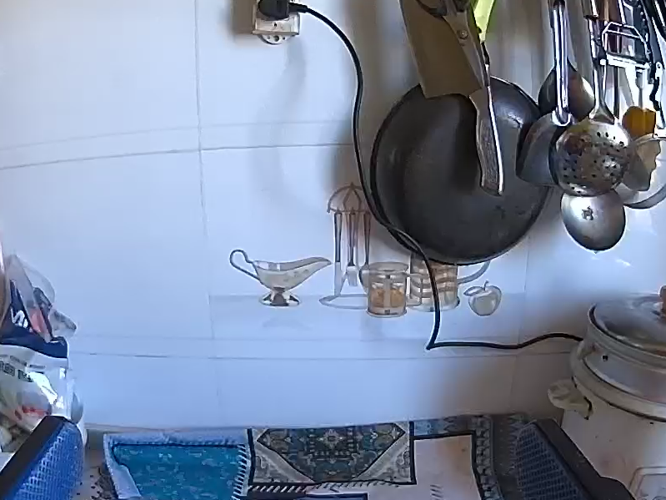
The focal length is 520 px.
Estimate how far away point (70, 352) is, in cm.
74.0
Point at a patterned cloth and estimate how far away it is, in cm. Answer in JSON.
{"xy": [353, 452], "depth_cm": 72.9}
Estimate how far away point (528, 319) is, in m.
0.679
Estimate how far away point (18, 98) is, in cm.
63.7
